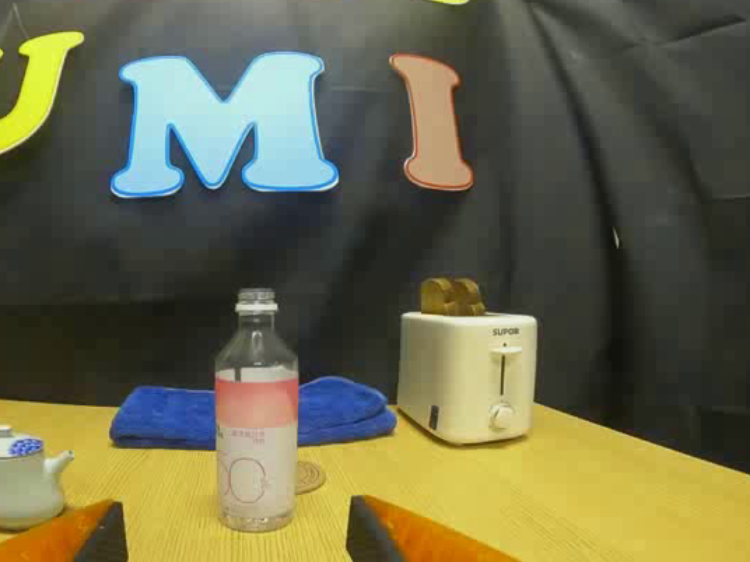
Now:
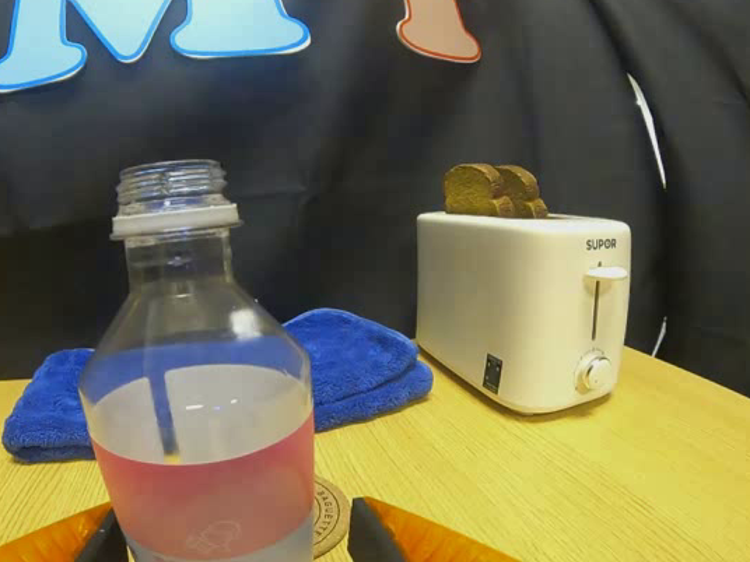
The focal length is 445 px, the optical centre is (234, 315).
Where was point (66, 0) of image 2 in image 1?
[170, 128]
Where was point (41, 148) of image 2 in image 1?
[146, 243]
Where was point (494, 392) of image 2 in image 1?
[434, 428]
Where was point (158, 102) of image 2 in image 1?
[231, 219]
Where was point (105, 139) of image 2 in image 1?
[192, 242]
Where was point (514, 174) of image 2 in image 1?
[463, 285]
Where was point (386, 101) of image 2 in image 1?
[391, 224]
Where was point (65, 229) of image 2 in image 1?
[158, 303]
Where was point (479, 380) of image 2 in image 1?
[425, 421]
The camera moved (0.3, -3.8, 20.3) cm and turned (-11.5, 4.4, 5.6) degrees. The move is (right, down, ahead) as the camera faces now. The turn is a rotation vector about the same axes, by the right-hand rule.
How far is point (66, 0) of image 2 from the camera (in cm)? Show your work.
Same point in image 1: (170, 128)
Lens distortion: too large to triangulate
Depth by eye ≈ 35.7 cm
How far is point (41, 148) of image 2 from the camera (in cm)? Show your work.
Same point in image 1: (146, 243)
Lens distortion: too large to triangulate
Depth by eye ≈ 40.0 cm
